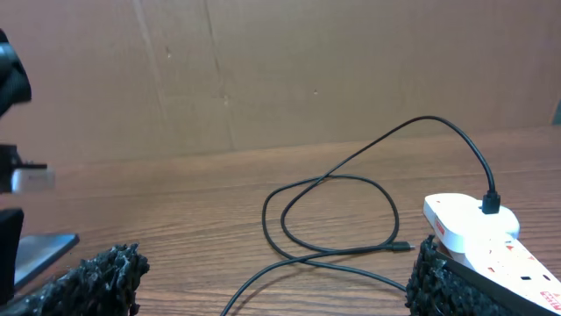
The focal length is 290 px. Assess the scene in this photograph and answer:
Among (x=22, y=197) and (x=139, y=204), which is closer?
(x=139, y=204)

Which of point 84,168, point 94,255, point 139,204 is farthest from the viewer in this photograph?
point 84,168

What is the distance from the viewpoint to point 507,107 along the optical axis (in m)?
0.568

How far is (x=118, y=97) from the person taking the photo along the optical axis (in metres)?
0.629

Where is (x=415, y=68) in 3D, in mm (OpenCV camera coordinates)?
(270, -171, 553)

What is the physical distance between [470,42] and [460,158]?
22.0 cm

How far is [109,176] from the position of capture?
612mm

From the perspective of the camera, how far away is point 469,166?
0.472 metres

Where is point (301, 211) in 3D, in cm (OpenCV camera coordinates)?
(3.6, 8.1, 41.8)

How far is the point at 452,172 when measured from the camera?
462 millimetres

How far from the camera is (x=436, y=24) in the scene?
1.697 feet

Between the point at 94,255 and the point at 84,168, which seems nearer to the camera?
the point at 94,255

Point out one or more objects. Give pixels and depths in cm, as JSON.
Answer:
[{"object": "charger", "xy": [320, 179], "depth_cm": 48.6}]

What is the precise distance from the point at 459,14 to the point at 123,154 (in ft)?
2.518

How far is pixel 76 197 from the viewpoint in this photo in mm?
548

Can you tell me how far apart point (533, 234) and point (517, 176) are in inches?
5.43

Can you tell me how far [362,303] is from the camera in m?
0.277

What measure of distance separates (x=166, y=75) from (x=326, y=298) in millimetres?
530
